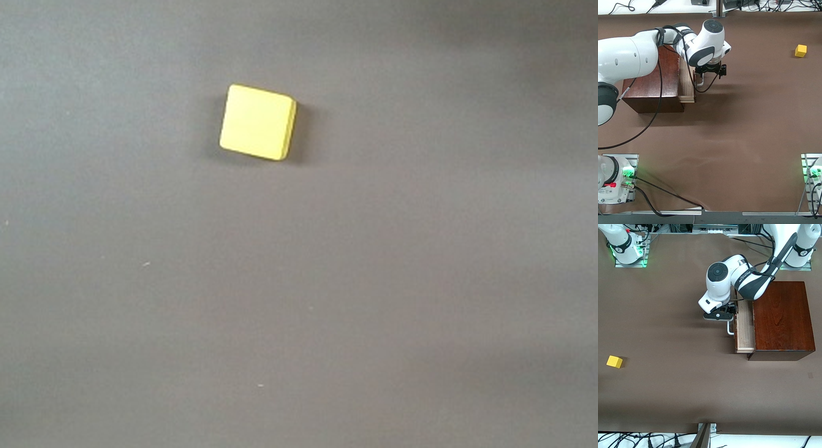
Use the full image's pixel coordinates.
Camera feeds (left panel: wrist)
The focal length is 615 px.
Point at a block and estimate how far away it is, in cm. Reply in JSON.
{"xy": [258, 122], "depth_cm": 48.0}
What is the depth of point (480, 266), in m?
0.547
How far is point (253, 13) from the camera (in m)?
0.507
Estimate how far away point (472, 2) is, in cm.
50.1
